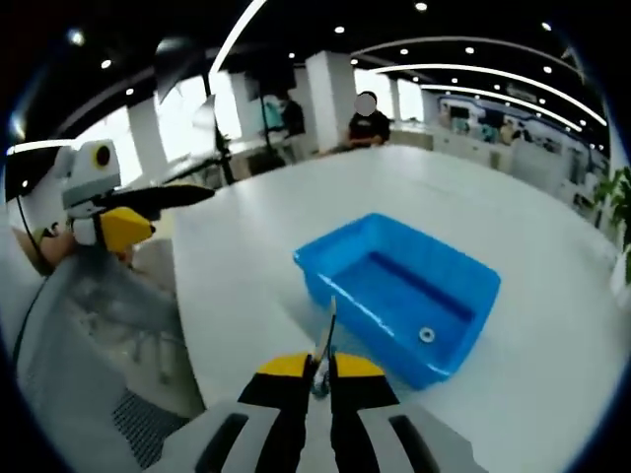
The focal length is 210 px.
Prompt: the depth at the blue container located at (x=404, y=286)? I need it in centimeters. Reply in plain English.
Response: Depth: 21.6 cm.

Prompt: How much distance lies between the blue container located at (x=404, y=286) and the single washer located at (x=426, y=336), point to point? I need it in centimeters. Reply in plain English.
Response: I'd say 6.7 cm.

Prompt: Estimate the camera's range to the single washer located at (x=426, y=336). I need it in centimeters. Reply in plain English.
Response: The depth is 16.1 cm.

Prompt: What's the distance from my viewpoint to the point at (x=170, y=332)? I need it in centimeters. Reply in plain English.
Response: I'd say 19.3 cm.

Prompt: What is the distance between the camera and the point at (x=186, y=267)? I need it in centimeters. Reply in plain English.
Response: Depth: 29.4 cm.

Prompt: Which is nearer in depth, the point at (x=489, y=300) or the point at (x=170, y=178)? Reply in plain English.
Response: The point at (x=489, y=300), I think.

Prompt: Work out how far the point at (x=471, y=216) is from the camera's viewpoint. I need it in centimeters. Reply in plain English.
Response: About 33.1 cm from the camera.

